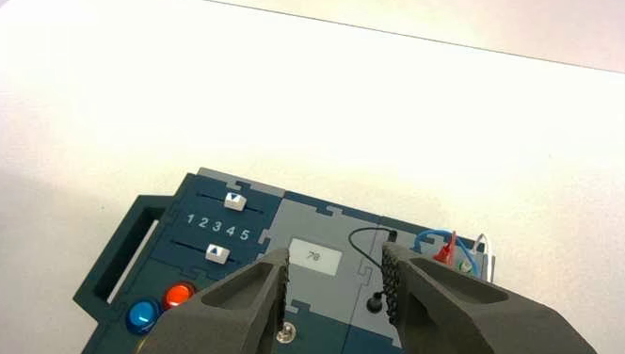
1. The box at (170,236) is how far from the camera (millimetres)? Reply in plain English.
Seen from the camera, the box at (170,236) lies at a depth of 386 millimetres.
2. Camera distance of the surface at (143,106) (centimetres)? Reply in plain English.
Seen from the camera, the surface at (143,106) lies at a depth of 60.9 centimetres.
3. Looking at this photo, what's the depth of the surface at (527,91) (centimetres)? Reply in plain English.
Looking through the camera, the surface at (527,91) is about 57.6 centimetres away.
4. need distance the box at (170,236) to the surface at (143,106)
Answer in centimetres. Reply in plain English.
Between the box at (170,236) and the surface at (143,106), the distance is 30.1 centimetres.
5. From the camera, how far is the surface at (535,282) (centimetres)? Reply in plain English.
From where the picture was taken, the surface at (535,282) is about 42.4 centimetres away.
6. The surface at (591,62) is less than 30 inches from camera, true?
yes
